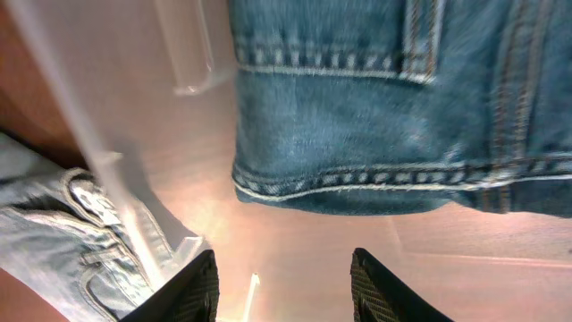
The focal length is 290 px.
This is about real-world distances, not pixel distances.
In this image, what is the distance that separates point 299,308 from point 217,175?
0.618 ft

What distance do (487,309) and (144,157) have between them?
1.174 ft

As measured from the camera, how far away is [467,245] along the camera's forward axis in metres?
0.247

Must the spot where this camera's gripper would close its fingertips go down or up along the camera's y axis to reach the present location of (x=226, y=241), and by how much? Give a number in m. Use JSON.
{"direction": "down", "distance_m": 0.046}

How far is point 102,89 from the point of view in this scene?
224 millimetres

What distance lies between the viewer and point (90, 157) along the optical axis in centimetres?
26.1

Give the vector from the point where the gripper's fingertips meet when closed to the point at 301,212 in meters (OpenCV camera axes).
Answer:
(0.015, 0.011, 0.161)

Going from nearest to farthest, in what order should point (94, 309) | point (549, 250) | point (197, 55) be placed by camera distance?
1. point (197, 55)
2. point (549, 250)
3. point (94, 309)

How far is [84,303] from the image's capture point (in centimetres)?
31.1

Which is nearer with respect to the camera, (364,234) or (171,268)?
(364,234)

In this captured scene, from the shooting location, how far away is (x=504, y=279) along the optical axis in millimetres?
261

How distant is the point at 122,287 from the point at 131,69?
21.7 centimetres

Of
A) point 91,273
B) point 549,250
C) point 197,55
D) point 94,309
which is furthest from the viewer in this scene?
point 94,309

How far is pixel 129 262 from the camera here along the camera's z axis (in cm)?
27.7

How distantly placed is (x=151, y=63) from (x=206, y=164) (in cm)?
8.7

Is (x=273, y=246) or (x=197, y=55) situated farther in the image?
(x=273, y=246)

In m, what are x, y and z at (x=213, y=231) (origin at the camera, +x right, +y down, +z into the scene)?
(-0.072, 0.068, 0.285)

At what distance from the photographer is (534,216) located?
0.735ft

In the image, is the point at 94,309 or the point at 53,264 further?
the point at 94,309

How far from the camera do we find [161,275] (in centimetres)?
28.3

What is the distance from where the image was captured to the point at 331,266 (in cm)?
28.5

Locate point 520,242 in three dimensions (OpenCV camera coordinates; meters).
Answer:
(0.194, 0.067, 0.238)

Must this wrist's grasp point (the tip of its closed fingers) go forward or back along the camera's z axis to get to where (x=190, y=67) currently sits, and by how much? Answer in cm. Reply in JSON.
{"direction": "forward", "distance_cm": 10.9}

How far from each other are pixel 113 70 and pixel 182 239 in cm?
17.1

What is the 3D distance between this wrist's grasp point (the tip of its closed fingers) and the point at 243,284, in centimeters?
25.3

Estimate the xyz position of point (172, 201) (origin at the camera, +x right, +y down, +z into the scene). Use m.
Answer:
(-0.107, 0.038, 0.273)

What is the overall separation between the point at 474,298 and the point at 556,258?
3.05 inches
